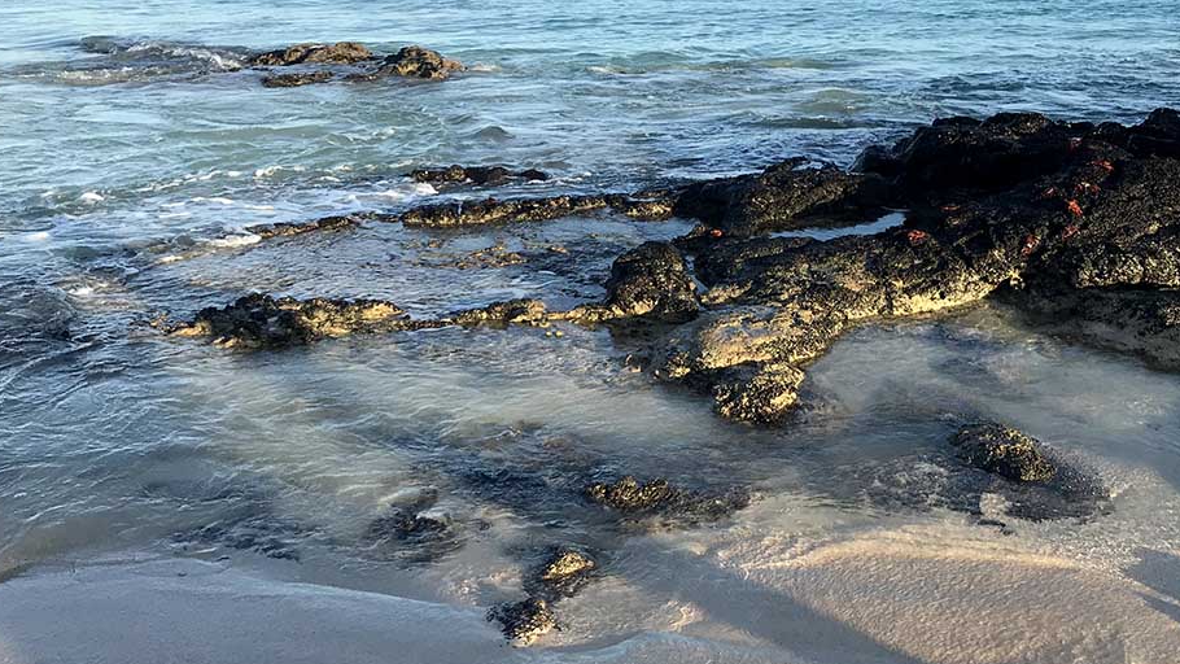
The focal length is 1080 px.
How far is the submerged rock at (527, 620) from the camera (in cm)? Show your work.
Opposite edges: (486, 620), (553, 604)
Physical size ~ 31.7 cm
Size in pixels = sqrt((553 - 486)**2 + (620 - 604)**2) = 69 px
Depth = focal length * physical size / size in pixels = 1080 * 31.7 / 69 = 496.2 cm
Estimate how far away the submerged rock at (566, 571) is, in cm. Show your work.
Opposite edges: (535, 596), (586, 551)
Physical size ~ 33.7 cm
Size in pixels = sqrt((586 - 535)**2 + (596 - 551)**2) = 68 px
Depth = focal length * physical size / size in pixels = 1080 * 33.7 / 68 = 535.2 cm
